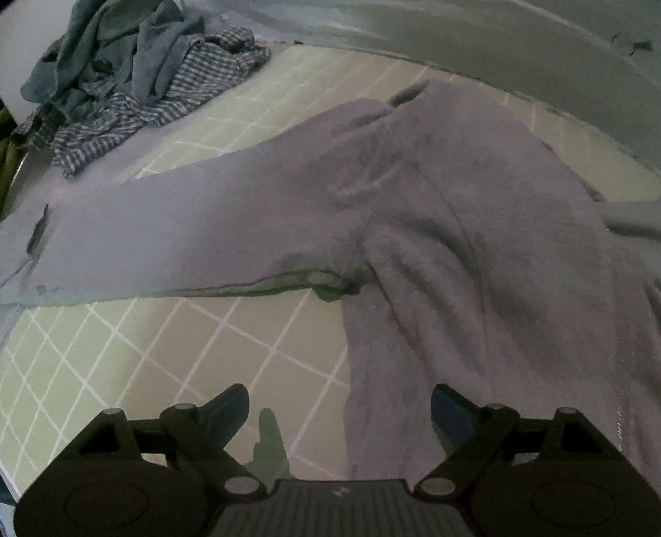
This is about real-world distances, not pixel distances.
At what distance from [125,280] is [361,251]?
156mm

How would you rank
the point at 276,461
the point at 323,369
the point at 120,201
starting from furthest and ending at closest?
1. the point at 120,201
2. the point at 323,369
3. the point at 276,461

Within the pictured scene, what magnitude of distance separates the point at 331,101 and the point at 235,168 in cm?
11.7

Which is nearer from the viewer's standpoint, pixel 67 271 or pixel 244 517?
pixel 244 517

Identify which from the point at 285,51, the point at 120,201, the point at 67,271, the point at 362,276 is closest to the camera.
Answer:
the point at 362,276

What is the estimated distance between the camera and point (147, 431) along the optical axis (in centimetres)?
7.5

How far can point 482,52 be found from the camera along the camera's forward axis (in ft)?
0.973

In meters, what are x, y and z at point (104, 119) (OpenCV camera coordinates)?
(-0.286, -0.199, 0.322)

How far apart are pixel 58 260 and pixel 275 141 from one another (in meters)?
0.212

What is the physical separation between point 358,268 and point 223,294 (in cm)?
7.7

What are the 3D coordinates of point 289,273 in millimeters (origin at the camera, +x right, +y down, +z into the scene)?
(-23, 3, 184)

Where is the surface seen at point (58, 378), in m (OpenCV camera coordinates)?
(-0.185, 0.066, 0.159)

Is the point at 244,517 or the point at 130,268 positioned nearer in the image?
the point at 244,517

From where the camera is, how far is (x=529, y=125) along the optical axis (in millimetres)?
265

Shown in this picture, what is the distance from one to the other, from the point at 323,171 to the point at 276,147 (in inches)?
2.08

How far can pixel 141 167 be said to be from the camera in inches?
10.36

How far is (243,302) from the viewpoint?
0.178 metres

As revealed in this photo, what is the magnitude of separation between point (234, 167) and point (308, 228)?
0.298 ft

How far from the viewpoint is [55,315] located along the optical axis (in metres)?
0.185

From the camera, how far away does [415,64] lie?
13.23 inches

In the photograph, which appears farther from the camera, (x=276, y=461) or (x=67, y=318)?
(x=67, y=318)

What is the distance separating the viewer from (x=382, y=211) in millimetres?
198

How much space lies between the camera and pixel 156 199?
9.20 inches
